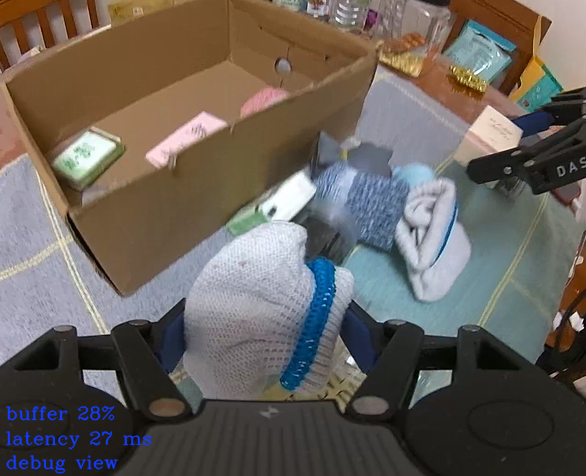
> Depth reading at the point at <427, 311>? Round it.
Roughly 26 cm.
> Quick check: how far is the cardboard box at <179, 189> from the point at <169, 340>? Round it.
Around 11 cm.
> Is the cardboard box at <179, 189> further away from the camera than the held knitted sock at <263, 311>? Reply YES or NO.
YES
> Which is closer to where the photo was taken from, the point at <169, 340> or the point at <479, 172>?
It's the point at <169, 340>.
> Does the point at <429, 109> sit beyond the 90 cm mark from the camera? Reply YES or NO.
NO
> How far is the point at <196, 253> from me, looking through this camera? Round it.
The depth is 26 cm.
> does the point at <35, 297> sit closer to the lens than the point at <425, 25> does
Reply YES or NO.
YES
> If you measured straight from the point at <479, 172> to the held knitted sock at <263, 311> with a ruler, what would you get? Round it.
About 19 cm, straight-line.
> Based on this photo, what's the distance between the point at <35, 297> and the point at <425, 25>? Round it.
Best guess: 56 cm.
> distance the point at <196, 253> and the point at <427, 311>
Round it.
The distance is about 19 cm.
